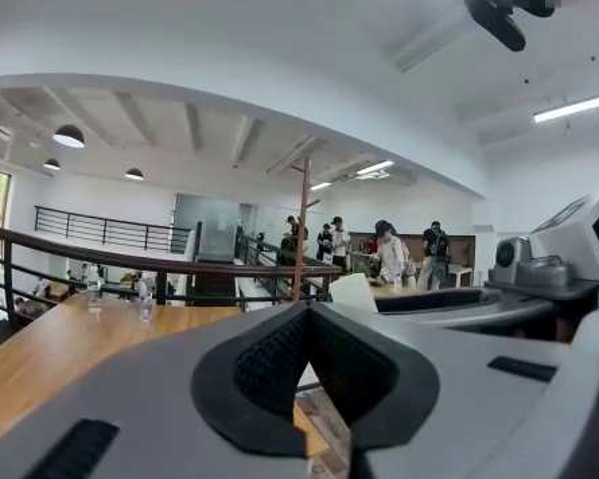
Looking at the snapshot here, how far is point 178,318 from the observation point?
37.04 inches

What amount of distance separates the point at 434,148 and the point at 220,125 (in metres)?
4.42

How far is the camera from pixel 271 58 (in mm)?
1219

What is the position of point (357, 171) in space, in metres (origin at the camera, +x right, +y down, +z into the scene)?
(1.447, -1.676, 4.729)

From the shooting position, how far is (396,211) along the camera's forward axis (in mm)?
4821

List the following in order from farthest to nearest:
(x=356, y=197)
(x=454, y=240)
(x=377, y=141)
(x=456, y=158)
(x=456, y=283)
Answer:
(x=356, y=197)
(x=454, y=240)
(x=456, y=283)
(x=456, y=158)
(x=377, y=141)

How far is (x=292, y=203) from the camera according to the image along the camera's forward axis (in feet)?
20.56

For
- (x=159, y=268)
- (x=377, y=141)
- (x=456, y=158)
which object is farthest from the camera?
(x=456, y=158)

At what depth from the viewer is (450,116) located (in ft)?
7.38

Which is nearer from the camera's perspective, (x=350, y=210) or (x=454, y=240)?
(x=454, y=240)

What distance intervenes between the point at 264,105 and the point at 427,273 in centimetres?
374.9

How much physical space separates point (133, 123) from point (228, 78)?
424.1 cm

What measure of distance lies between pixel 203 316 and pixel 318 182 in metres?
5.31

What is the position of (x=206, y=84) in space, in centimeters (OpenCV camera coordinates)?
(-64.2, -100.7, 104.6)

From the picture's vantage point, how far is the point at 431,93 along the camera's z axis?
2.05 metres

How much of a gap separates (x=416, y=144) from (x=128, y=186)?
266.80 inches

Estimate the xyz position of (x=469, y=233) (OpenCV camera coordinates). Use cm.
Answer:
(331.1, 0.0, 327.7)

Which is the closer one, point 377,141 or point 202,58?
point 202,58

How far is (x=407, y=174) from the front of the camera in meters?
4.38

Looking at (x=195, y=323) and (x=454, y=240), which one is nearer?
(x=195, y=323)

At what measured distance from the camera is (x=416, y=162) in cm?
185.6

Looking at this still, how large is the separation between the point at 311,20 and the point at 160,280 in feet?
8.59

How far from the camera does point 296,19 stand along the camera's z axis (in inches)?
49.95
